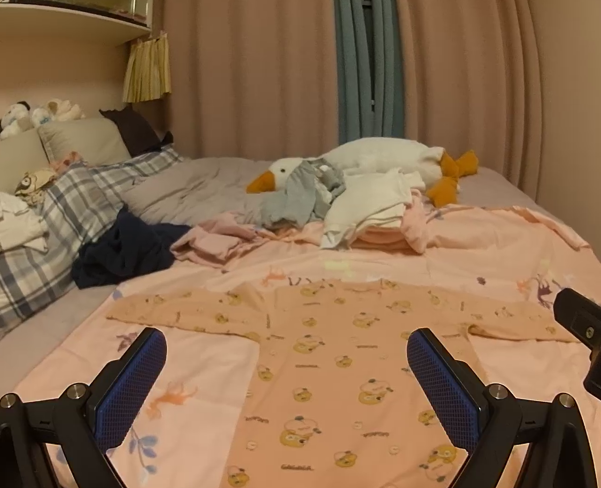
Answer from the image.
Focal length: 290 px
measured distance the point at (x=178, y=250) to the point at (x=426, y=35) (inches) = 60
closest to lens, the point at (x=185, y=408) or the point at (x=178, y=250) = point at (x=185, y=408)
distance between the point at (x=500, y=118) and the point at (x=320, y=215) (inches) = 50
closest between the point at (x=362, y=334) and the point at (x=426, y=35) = point at (x=362, y=334)
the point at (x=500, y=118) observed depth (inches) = 47
